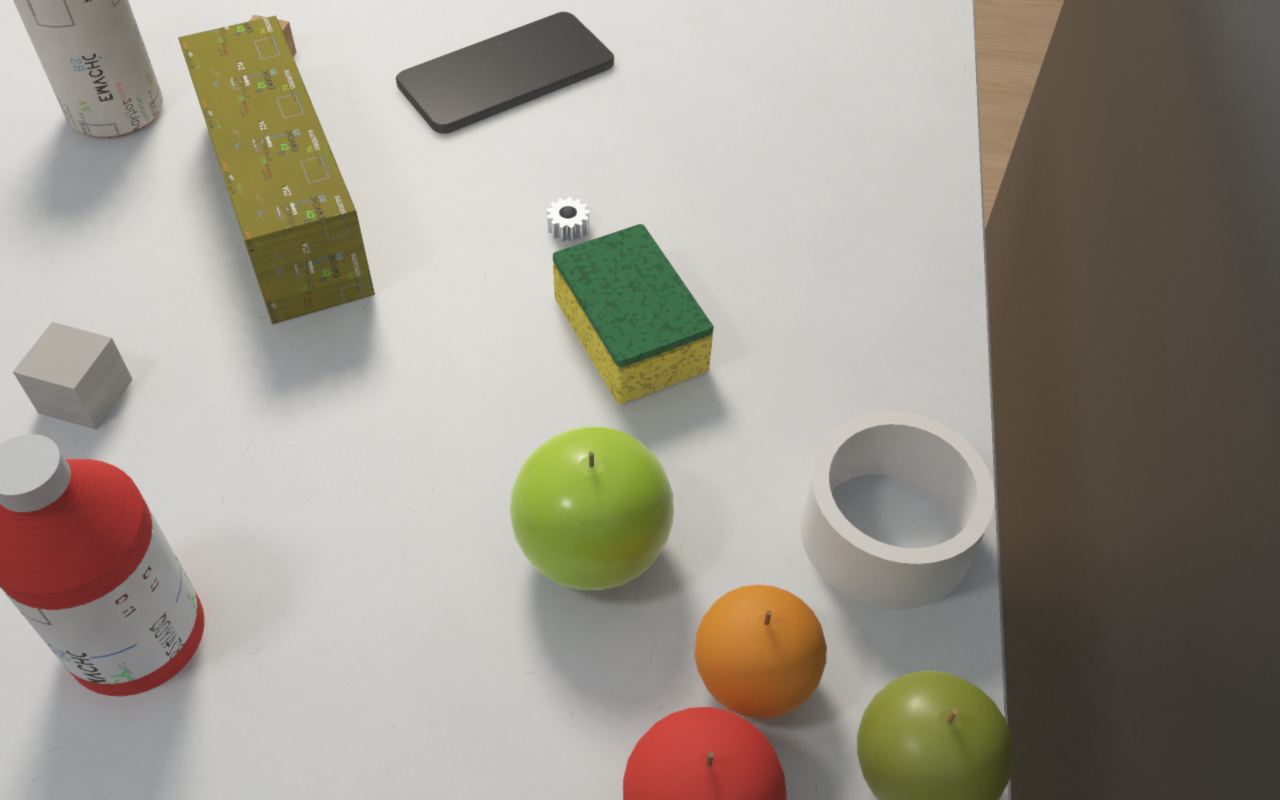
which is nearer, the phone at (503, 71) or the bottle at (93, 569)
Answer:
The bottle.
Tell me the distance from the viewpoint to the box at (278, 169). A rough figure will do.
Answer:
0.72 m.
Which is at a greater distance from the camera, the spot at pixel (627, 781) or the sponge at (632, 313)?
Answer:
The sponge at (632, 313).
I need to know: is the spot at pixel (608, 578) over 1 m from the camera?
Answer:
No.
